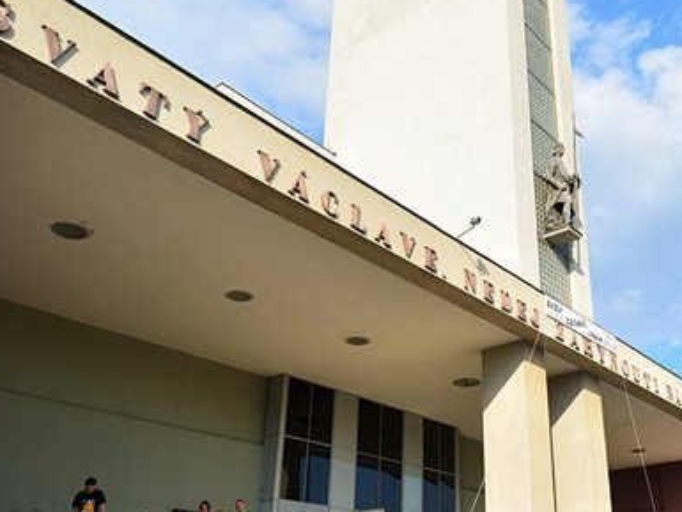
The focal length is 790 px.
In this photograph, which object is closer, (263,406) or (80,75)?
(80,75)

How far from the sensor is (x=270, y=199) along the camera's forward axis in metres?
11.7

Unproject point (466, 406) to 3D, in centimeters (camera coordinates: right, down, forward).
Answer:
(342, 405, 2072)

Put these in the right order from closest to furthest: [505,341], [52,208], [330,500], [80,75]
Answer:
1. [80,75]
2. [52,208]
3. [505,341]
4. [330,500]

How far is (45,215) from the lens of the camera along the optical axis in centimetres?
1299

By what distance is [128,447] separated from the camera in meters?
16.8

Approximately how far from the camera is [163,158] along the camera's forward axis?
11.1m

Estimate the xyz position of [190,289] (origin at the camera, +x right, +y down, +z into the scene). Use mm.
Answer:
(-2619, 647, 15085)

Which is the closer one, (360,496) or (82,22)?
(82,22)

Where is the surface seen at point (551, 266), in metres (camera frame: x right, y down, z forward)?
(5.37, 0.27, 19.40)

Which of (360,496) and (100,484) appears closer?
(100,484)

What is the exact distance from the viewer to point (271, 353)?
17957mm

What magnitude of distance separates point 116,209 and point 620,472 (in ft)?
68.3

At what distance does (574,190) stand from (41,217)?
12.8 m

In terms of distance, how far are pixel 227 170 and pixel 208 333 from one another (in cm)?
660

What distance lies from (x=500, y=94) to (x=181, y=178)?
1089 centimetres

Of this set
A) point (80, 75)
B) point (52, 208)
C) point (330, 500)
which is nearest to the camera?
point (80, 75)

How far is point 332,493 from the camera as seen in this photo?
19.1m

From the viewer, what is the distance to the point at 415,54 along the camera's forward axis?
22.6m

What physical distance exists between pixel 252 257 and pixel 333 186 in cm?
207

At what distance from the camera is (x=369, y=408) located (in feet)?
68.1

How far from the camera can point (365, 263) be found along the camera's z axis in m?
13.4

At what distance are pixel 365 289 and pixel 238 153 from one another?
4.10 metres
